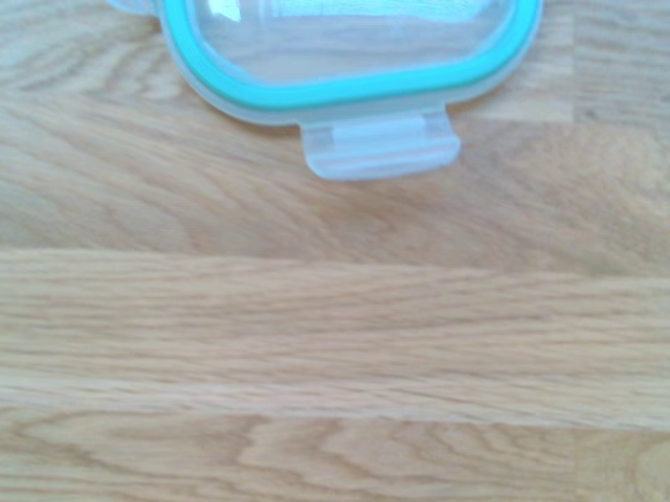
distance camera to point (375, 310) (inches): 8.3
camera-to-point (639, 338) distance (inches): 8.5
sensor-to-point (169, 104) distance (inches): 8.4
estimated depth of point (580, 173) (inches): 8.6
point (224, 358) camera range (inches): 8.2
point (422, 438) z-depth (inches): 8.3
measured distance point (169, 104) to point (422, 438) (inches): 5.5
